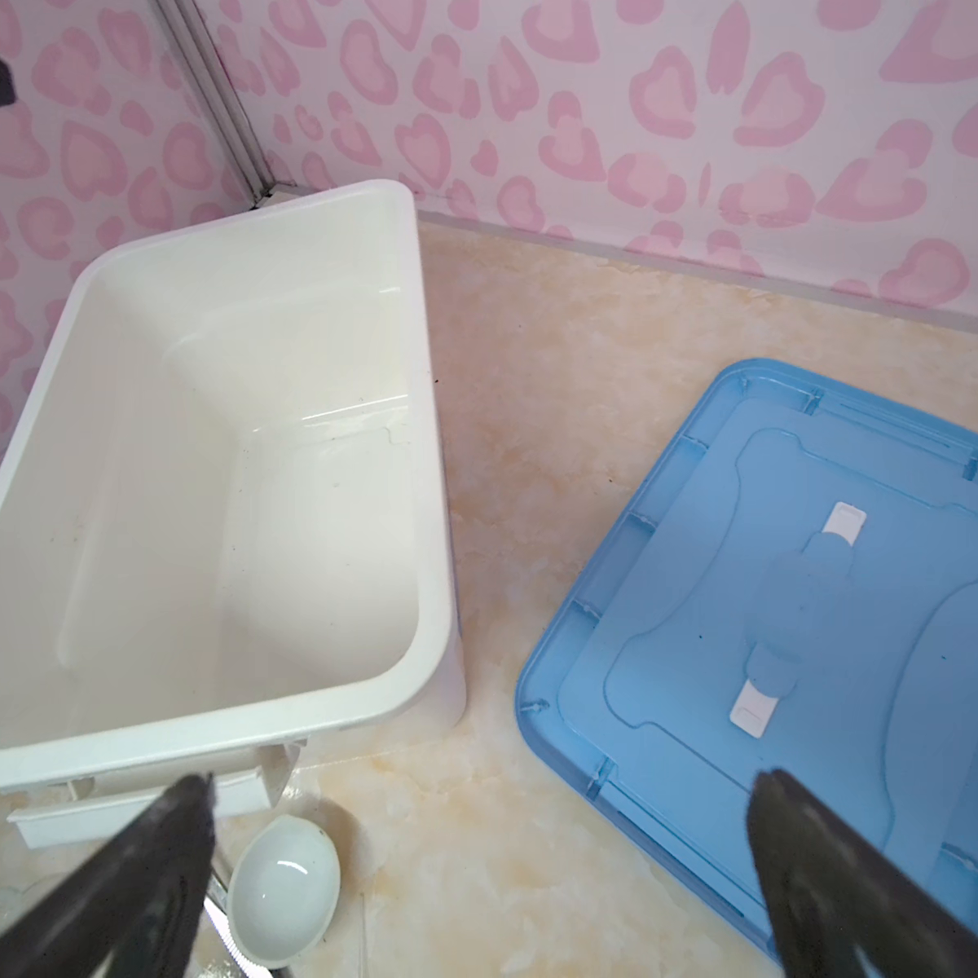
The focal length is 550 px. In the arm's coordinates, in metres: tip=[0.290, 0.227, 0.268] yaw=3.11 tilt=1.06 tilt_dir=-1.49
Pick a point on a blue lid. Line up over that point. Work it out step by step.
Blue lid: pixel (828, 605)
Where the gripper would land: (557, 853)
Offset right in the picture ≈ 0.179 m
Offset up in the picture ≈ 0.122 m
Picture right, in the arm's axes = (cos(yaw), sin(yaw)) = (cos(3.11), sin(3.11)) = (-1.000, 0.032)
Picture up, in the arm's axes = (-sin(yaw), cos(yaw)) = (-0.032, -1.000)
Move = offset right * picture right + offset up * picture up = 0.179 * (-1.000, 0.032) + 0.122 * (-0.032, -1.000) = (-0.183, -0.116) m
Goal = tip + move = (0.290, 0.227) + (-0.183, -0.116) = (0.107, 0.111) m
Distance to move = sqrt((-0.183)^2 + (-0.116)^2) = 0.217 m
Lined up before the move (within 0.02 m)? 0.217 >= 0.02, so no
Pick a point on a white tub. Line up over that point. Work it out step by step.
White tub: pixel (203, 596)
Where the gripper would land: (557, 853)
Offset right in the picture ≈ -0.249 m
Offset up in the picture ≈ 0.154 m
Picture right, in the arm's axes = (cos(yaw), sin(yaw)) = (cos(3.11), sin(3.11)) = (-1.000, 0.032)
Picture up, in the arm's axes = (-sin(yaw), cos(yaw)) = (-0.032, -1.000)
Move = offset right * picture right + offset up * picture up = -0.249 * (-1.000, 0.032) + 0.154 * (-0.032, -1.000) = (0.244, -0.162) m
Goal = tip + move = (0.290, 0.227) + (0.244, -0.162) = (0.534, 0.065) m
Distance to move = sqrt(0.244^2 + (-0.162)^2) = 0.293 m
Lined up before the move (within 0.02 m)? 0.293 >= 0.02, so no
